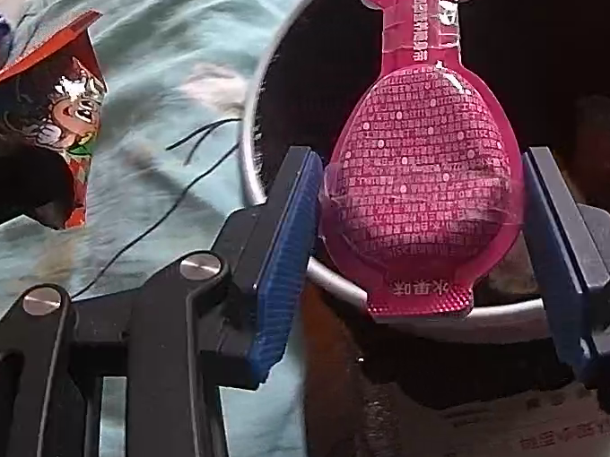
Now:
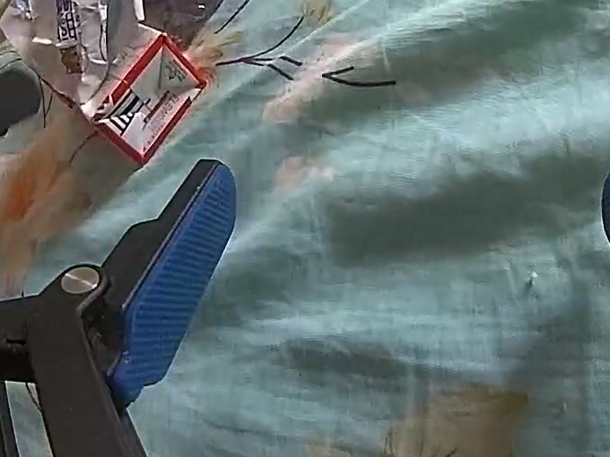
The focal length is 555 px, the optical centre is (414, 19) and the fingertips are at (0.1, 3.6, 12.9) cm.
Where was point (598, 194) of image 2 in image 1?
[130, 118]
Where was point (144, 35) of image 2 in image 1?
out of view
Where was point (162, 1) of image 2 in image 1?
out of view
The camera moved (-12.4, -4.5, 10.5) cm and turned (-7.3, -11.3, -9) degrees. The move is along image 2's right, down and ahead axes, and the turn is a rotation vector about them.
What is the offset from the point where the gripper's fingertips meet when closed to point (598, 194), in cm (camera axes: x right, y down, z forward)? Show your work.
Match in image 1: (130, 118)
Lens distortion: too large to triangulate
Depth ≈ 12.7 cm
Right of the camera ≈ 4.6 cm
Down from the camera ≈ 4.3 cm
From the fingertips = (right, down, depth) - fingertips = (4.6, 4.3, 12.7) - (0.1, 3.6, 12.9) = (4.5, 0.7, -0.2) cm
Between the fingers? maybe
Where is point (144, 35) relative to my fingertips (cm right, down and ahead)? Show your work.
Match in image 1: out of view, so can't triangulate
Depth ≈ 19.7 cm
Right of the camera ≈ -10.4 cm
Down from the camera ≈ 0.6 cm
From the fingertips = (right, down, depth) - fingertips = (-10.4, 0.6, 19.7) - (0.1, 3.6, 12.9) = (-10.5, -3.0, 6.8) cm
Between the fingers? no
